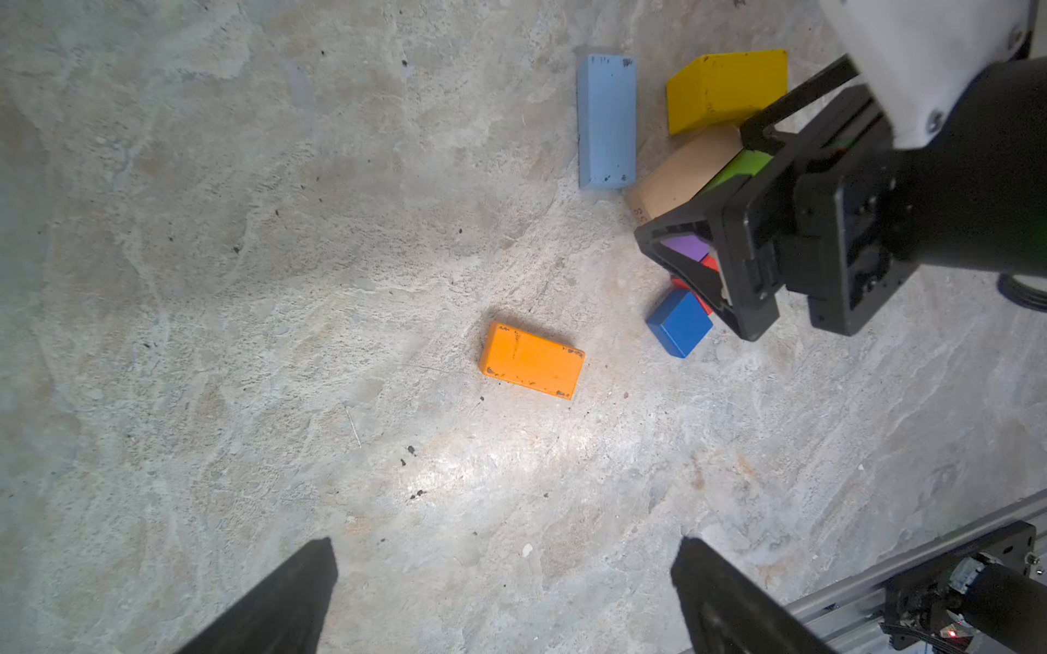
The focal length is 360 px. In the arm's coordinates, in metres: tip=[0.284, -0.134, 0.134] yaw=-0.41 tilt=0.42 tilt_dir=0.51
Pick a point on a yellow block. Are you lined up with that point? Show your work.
Yellow block: at (521, 359)
Going straight down, the gripper lands at: (444, 411)
Error right in the picture ≈ 0.042 m
Error up in the picture ≈ 0.029 m
Picture right, in the arm's axes = (cos(yaw), sin(yaw)) = (cos(-0.41), sin(-0.41)) = (0.917, -0.399)
Picture up, in the arm's axes = (-sin(yaw), cos(yaw)) = (0.399, 0.917)
Move = error right × picture right + error up × picture up = 0.042 × (0.917, -0.399) + 0.029 × (0.399, 0.917) = (0.050, 0.010) m
New position = tip + move = (0.284, -0.134) + (0.050, 0.010) = (0.334, -0.124) m
Length of the move = √(0.050² + 0.010²) = 0.051 m
Lined up (within 0.02 m)? 0.051 ≥ 0.02, so no
